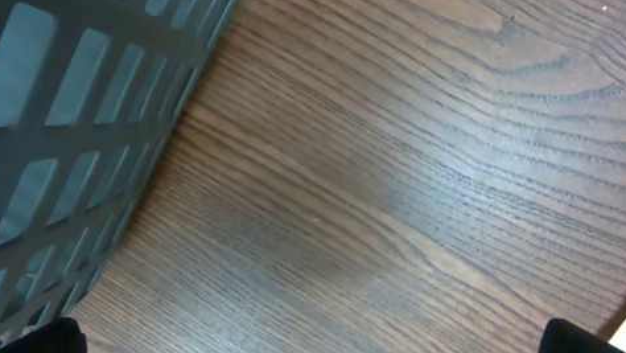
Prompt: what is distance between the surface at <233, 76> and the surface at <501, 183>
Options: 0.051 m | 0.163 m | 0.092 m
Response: 0.163 m

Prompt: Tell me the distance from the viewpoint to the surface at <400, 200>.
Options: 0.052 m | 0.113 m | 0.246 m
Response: 0.246 m

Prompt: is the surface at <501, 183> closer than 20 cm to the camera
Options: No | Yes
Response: No

